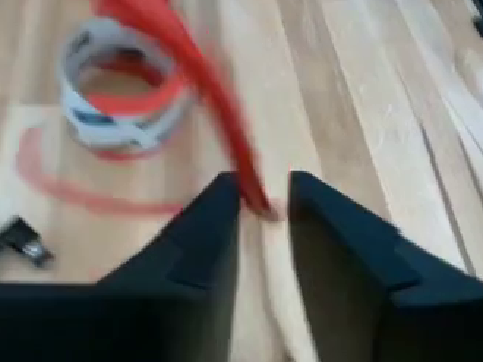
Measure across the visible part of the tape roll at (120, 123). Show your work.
Actual size ≈ 8.8 cm
Edge pixels: (65, 44), (166, 138)
Size in pixels = √((166 - 65)² + (138 - 44)²) = 138 px
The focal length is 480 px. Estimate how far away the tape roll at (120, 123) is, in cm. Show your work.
Distance = focal length · actual size / size in pixels = 480 · 8.8 / 138 = 30.6 cm
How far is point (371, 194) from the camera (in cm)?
33.7
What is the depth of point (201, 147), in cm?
33.3
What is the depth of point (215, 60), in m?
0.386
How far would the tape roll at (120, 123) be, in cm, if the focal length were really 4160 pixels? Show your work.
Distance = focal length · actual size / size in pixels = 4160 · 8.8 / 138 = 265.3 cm
